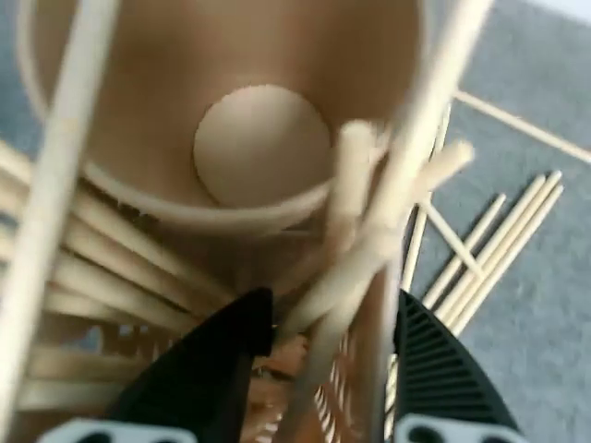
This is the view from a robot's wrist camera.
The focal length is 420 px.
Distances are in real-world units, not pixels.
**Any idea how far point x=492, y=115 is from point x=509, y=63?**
0.042 m

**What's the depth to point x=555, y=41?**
0.282 m

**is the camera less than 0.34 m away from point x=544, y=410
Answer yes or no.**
yes

